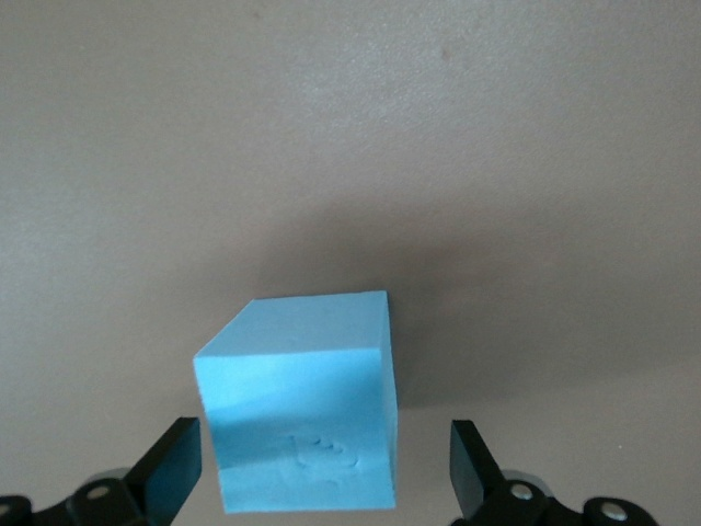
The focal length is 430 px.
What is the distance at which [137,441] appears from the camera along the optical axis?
21.4 centimetres

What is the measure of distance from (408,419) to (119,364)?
0.459 feet

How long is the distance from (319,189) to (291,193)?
1.2 centimetres

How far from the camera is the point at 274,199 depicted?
176 millimetres

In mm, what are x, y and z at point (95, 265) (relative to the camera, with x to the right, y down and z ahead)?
(-117, -1, 191)

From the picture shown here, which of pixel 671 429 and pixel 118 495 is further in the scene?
pixel 671 429

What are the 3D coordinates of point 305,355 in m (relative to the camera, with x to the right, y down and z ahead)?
(-0.015, 0.026, 0.128)

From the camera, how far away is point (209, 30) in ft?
0.530

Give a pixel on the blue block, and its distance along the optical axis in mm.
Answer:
[301,406], 132 mm

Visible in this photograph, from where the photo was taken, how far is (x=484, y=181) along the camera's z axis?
0.545 ft

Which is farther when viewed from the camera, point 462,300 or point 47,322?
point 47,322

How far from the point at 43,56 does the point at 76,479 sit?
206 mm

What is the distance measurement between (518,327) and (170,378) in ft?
0.531

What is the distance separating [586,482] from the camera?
19.5 cm

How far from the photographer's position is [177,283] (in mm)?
189

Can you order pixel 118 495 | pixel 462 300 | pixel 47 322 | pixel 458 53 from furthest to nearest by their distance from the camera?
1. pixel 47 322
2. pixel 462 300
3. pixel 458 53
4. pixel 118 495

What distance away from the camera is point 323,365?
0.422 feet

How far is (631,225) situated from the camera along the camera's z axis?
0.165m
